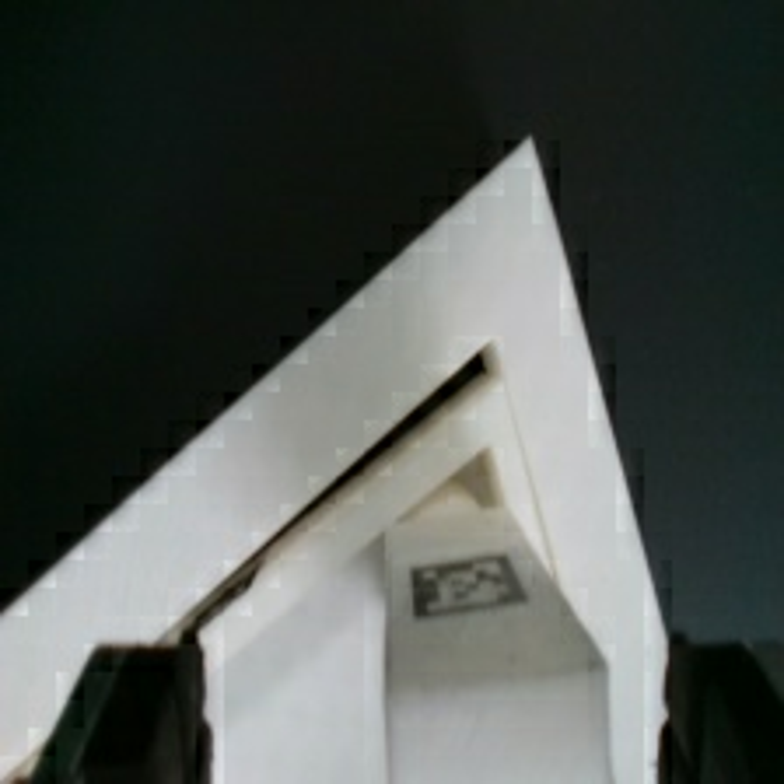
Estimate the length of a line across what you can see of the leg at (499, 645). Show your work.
Physical size ≈ 3.2 cm
Edge pixels: (391, 648), (591, 644)
Size in the image = √((591 - 391)² + (648 - 644)²) = 200 px
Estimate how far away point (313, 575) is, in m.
0.14
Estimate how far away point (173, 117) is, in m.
0.16
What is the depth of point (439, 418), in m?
0.14
